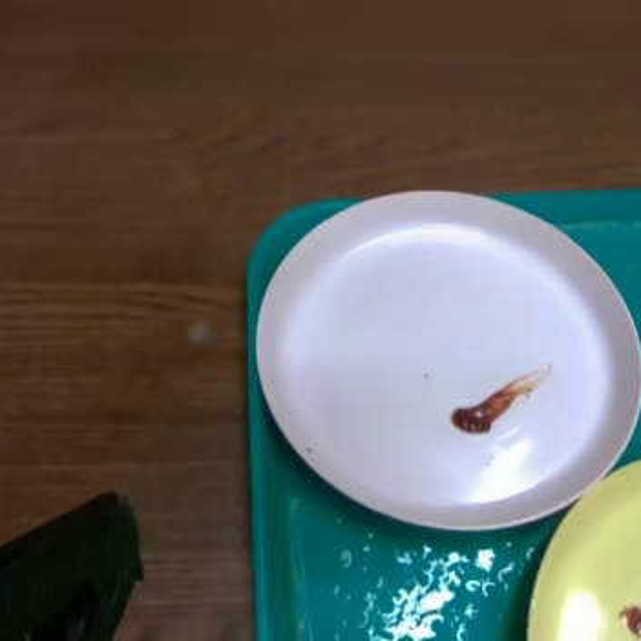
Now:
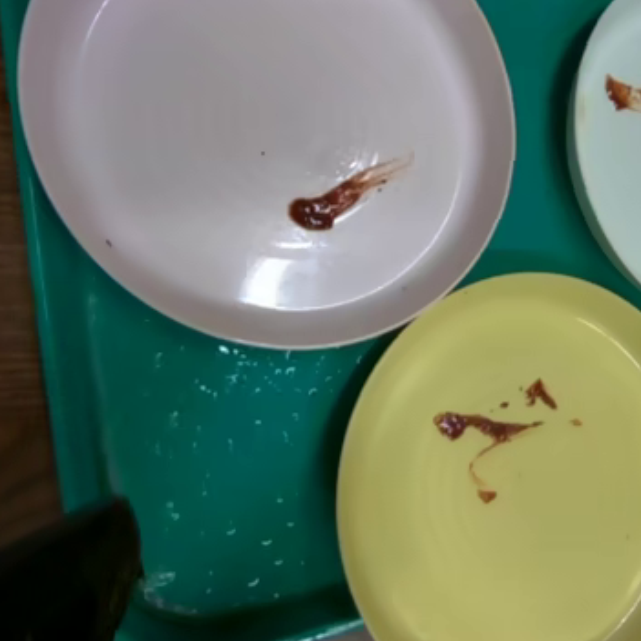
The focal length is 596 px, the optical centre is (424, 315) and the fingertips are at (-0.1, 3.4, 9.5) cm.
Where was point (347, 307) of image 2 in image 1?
[513, 497]
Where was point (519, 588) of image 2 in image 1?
out of view
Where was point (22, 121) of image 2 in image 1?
[257, 365]
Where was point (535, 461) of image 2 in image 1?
out of view
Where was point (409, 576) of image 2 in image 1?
out of view
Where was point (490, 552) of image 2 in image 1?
out of view
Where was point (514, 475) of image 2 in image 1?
out of view
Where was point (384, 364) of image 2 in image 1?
[555, 549]
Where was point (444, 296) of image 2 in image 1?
[603, 477]
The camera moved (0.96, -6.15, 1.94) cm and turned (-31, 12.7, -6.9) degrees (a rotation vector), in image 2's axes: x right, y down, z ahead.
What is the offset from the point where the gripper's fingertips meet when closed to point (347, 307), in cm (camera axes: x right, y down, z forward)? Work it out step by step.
Same point in image 1: (513, 497)
Lens distortion: small
With the camera's turn undone = (513, 497) rotated by (31, -12.7, 6.9) degrees = (375, 167)
Parallax in y = 167 - 307 = -140 px
Pixels from centre = 167 - 315 = -148 px
Depth = (focal length * move down - pixels from centre * move ahead) / parallax = (596 * (-6.15) - (-148) * 1.94) / (-140) = (-3665.4 - (-287.12)) / (-140) = -3378.28 / (-140) = 24.1 cm
Right of the camera = (x - centre x) * depth / focal length = (347 - 424) * 24.1 / 596 = -3.1 cm
Down from the camera = (y - centre y) * depth / focal length = (307 - 315) * 24.1 / 596 = -0.3 cm
Offset = (right, down, depth) - fingertips = (-3.1, -0.3, 24.1) - (-0.1, 3.4, 9.5) = (-3.0, -3.7, 14.6) cm
Would the fingertips close on that exact spot? no
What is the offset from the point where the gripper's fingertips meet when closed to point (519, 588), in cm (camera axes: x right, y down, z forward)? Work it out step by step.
Same point in image 1: out of view, so can't triangulate
Depth ≈ 26.4 cm
Right of the camera = (x - centre x) * depth / focal length = (519 - 424) * 26.4 / 596 = 4.2 cm
Down from the camera = (y - centre y) * depth / focal length = (588 - 315) * 26.4 / 596 = 12.1 cm
Offset = (right, down, depth) - fingertips = (4.2, 12.1, 26.4) - (-0.1, 3.4, 9.5) = (4.3, 8.7, 16.9) cm
Would the fingertips close on that exact spot? no
